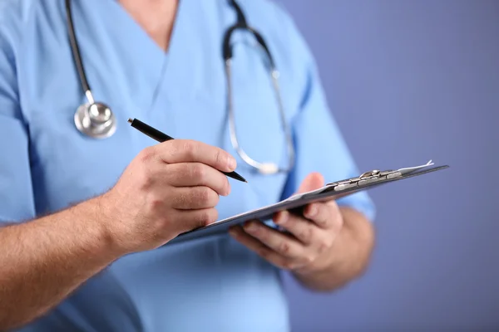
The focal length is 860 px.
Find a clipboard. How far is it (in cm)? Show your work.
Location: (310, 197)
Endpoints: (165, 245), (447, 165)
Size in pixels = √((447 - 165)² + (245 - 165)²) = 293 px
True size ≈ 27.8 cm
Distance from the camera = focal length · true size / size in pixels = 860 · 27.8 / 293 = 81.6 cm
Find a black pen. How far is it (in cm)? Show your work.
Location: (166, 138)
Endpoints: (128, 119), (246, 182)
Size in pixels = √((246 - 128)² + (182 - 119)²) = 134 px
True size ≈ 12.4 cm
Distance from the camera = focal length · true size / size in pixels = 860 · 12.4 / 134 = 79.6 cm
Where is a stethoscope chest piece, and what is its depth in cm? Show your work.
Location: (95, 120)
Endpoints: (76, 112), (116, 129)
Size in pixels = √((116 - 76)² + (129 - 112)²) = 43 px
True size ≈ 4.9 cm
Distance from the camera = focal length · true size / size in pixels = 860 · 4.9 / 43 = 98.0 cm
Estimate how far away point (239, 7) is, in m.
1.169
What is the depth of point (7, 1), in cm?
101.7
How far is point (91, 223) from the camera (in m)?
0.838
